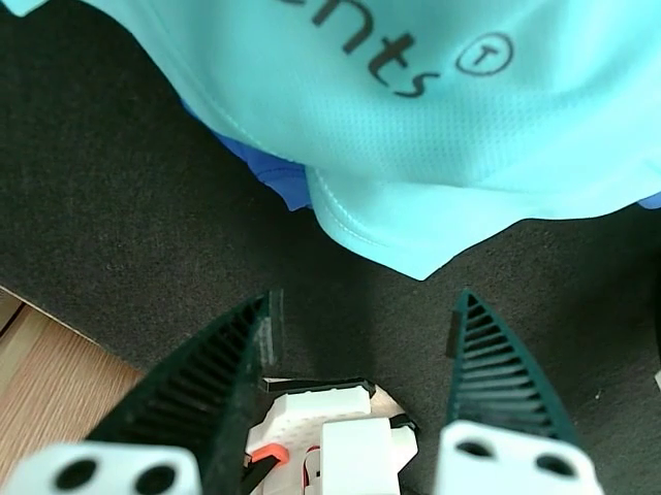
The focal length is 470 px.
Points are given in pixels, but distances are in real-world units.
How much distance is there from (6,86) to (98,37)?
49 mm

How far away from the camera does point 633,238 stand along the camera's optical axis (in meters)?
0.237

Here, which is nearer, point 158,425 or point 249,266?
point 158,425

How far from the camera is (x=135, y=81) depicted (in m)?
0.208

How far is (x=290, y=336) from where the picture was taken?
272 millimetres

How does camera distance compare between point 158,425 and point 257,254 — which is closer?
point 158,425

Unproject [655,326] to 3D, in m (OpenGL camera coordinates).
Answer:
(0.182, -0.044, -0.261)

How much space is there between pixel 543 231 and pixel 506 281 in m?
0.032

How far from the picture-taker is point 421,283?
0.824 feet

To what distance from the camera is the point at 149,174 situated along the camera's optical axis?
22.7 centimetres

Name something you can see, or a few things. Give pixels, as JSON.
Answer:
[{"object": "blue shirt", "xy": [271, 178]}, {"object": "teal shirt", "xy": [465, 155]}]

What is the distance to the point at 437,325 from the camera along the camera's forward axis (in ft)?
0.866

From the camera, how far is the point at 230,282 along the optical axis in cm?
25.4

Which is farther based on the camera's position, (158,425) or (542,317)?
(542,317)

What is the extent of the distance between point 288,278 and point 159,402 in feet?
0.543

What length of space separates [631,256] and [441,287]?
9.7cm

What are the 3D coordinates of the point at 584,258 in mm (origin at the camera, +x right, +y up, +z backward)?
(132, -5, -242)

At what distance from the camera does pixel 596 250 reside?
240 millimetres
